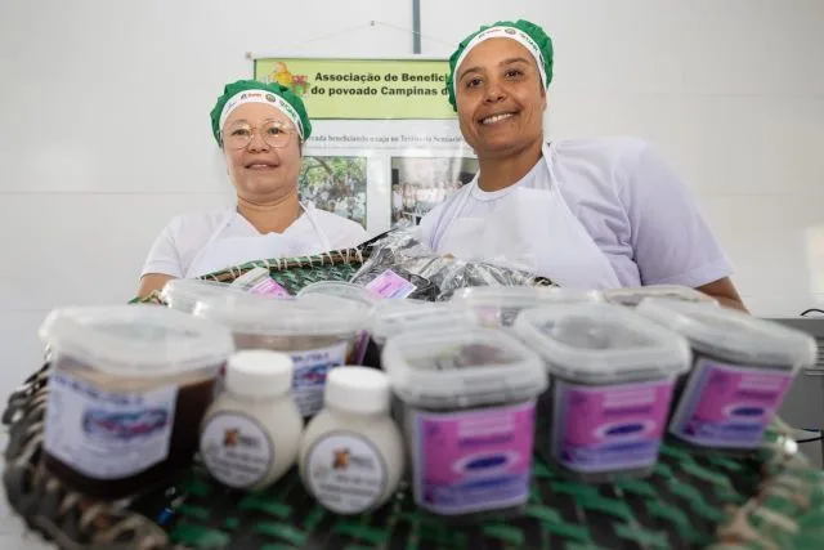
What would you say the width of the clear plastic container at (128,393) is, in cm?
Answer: 11.0
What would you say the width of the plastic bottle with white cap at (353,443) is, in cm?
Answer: 5.4
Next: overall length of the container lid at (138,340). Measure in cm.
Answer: 11.3
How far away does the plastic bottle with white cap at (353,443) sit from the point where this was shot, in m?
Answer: 0.312
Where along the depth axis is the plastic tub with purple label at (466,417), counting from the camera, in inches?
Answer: 12.0
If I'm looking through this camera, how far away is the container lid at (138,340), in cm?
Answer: 33.5
